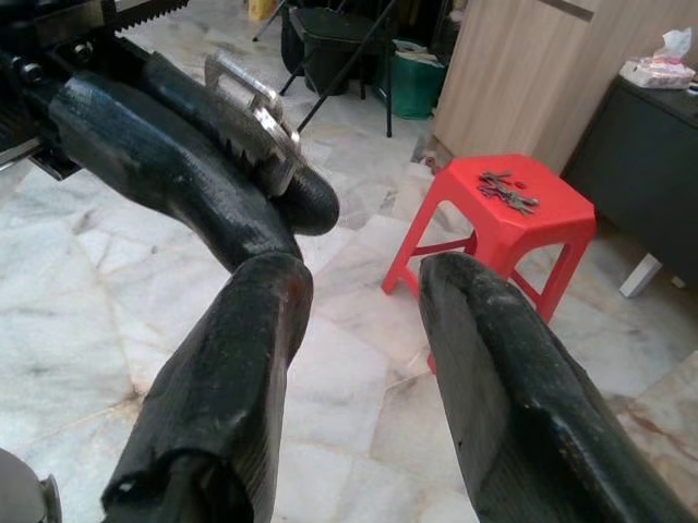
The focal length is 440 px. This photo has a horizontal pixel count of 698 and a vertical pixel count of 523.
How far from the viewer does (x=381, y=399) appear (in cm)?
99.9

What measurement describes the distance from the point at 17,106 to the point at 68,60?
1.8 centimetres

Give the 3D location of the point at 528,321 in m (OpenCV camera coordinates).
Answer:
(0.027, 0.010, 0.066)

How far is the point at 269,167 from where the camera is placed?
0.391 ft

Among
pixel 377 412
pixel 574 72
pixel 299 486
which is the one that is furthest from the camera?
pixel 574 72

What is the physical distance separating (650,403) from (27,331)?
1.230 m

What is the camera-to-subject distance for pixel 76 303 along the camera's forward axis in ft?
3.521

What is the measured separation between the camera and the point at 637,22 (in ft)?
3.809

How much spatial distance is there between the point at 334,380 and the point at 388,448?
19.1cm

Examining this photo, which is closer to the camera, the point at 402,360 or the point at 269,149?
the point at 269,149

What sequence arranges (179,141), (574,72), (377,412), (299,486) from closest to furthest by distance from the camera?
1. (179,141)
2. (299,486)
3. (377,412)
4. (574,72)

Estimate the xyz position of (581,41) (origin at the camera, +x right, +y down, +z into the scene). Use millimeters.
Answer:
(617, -562, 1162)

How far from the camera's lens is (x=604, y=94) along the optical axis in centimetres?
129.4

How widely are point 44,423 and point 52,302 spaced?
0.322 metres

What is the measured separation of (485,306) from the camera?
2.76 inches

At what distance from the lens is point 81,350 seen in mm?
984

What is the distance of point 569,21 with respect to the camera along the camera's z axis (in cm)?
118.8

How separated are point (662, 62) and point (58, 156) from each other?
1519 millimetres

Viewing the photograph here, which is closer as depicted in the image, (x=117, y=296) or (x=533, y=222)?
(x=533, y=222)

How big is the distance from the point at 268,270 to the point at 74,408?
3.374ft

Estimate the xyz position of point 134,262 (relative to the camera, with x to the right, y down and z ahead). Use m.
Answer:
(-0.590, 0.025, 1.194)

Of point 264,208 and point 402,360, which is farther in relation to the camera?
point 402,360

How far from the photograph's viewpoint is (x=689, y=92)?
4.079 feet
